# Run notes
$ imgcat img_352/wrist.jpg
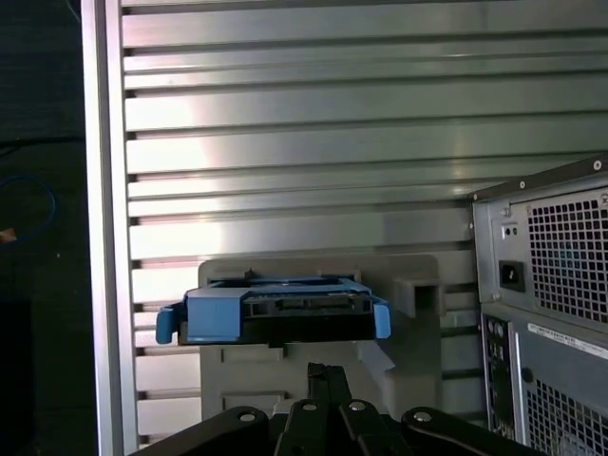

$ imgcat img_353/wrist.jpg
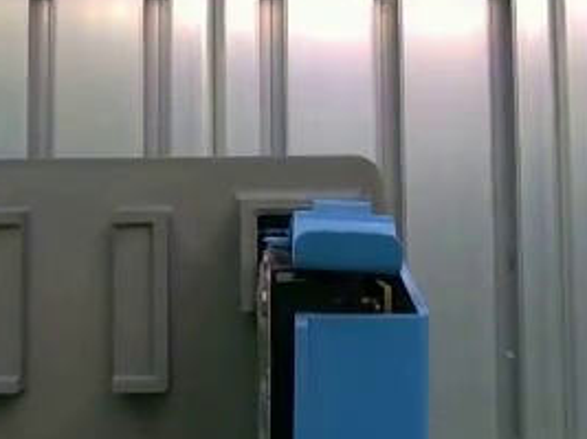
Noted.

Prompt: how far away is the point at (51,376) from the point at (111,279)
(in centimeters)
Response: Approximately 3.7 centimetres.

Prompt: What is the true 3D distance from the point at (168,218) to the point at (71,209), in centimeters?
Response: Approximately 3.2 centimetres.

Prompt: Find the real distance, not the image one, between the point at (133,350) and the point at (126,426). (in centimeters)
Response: Approximately 2.6 centimetres.

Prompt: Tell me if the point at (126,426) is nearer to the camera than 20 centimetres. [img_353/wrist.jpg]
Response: No.

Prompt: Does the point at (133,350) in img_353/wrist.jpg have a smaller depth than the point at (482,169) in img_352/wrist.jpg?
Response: Yes.

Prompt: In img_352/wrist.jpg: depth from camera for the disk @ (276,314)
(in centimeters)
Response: Approximately 19.0 centimetres.

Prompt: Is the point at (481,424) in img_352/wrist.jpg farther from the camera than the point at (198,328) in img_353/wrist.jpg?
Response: Yes.

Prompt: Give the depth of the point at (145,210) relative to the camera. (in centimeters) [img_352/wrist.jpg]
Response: Approximately 34.6 centimetres.

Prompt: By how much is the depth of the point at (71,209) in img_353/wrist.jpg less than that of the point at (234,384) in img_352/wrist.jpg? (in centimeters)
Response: 5.0 centimetres.

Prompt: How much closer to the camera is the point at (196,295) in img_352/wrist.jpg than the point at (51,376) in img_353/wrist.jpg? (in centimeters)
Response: 9.1 centimetres.

